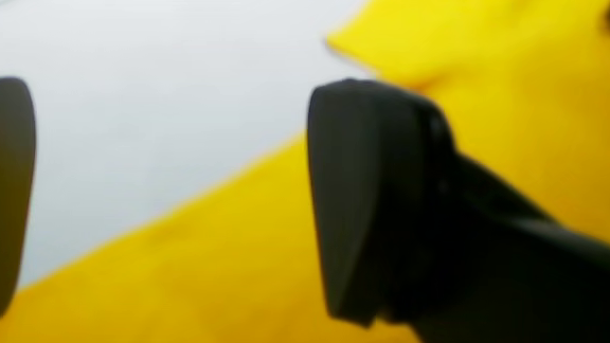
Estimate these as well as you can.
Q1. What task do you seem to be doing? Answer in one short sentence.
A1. I seem to be handling a piece of fabric, perhaps to fold or spread it out.

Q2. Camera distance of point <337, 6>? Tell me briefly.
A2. Estimated at 20.8 in.

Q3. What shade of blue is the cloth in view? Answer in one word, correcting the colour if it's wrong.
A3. Yellow

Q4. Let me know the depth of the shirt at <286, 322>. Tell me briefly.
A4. Maybe 12.9 in.

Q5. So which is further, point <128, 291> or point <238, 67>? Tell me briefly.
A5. point <238, 67>

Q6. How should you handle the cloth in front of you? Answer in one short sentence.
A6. Pinch it gently by an edge and lift slowly so it doesn't snag or bunch up.

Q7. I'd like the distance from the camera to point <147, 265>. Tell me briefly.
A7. Estimated at 13.7 in.

